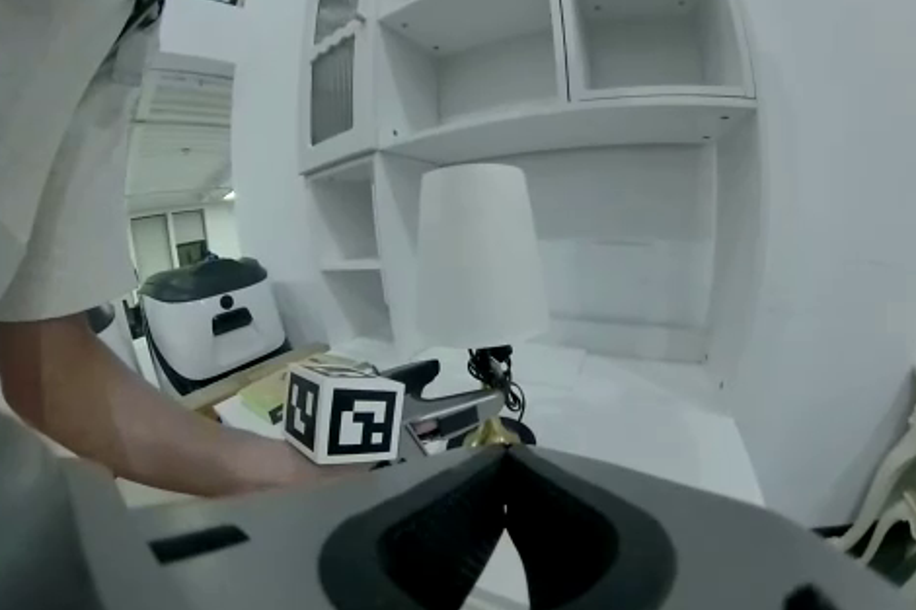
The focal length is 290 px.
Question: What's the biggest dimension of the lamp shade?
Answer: About 6.9 inches

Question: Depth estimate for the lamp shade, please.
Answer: About 10.8 inches

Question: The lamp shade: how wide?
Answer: About 4.9 inches

